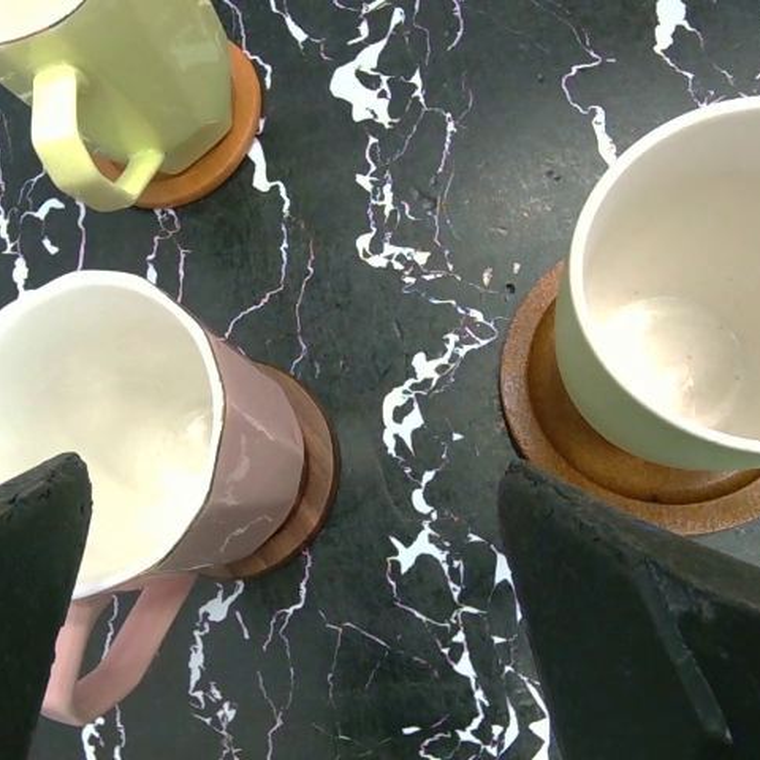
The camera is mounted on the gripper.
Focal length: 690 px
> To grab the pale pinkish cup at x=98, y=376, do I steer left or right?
Looks like left.
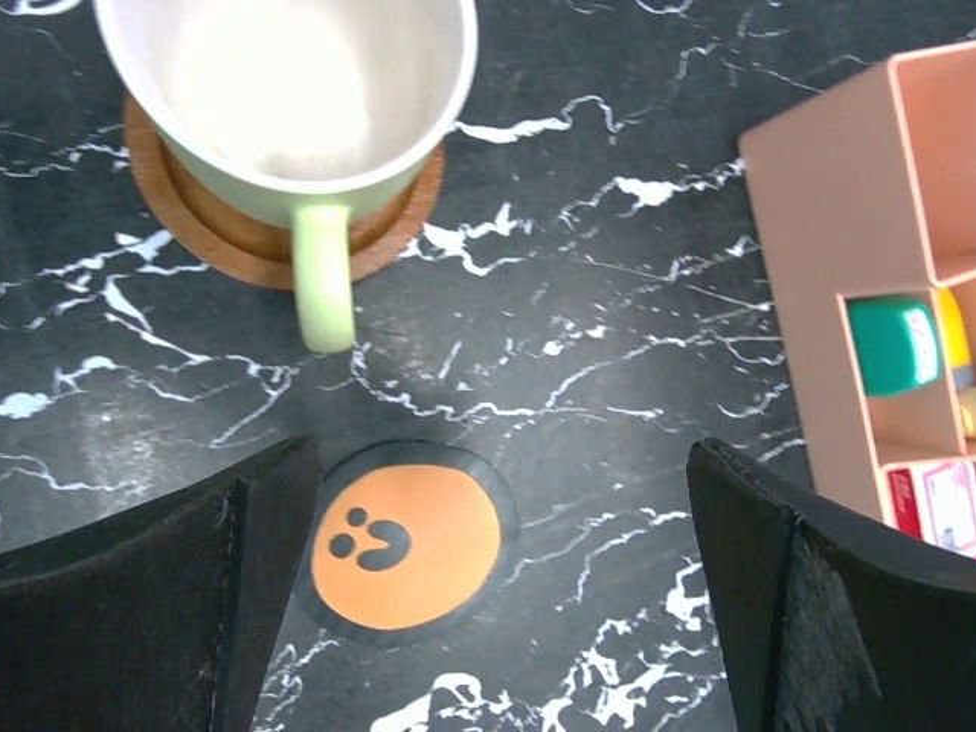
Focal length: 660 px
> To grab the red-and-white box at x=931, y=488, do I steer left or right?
Looks like right.
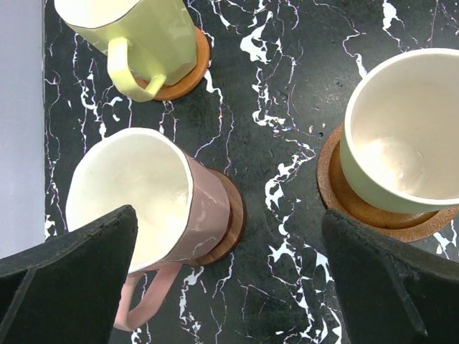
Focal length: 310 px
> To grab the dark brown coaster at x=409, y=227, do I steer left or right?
Looks like right.
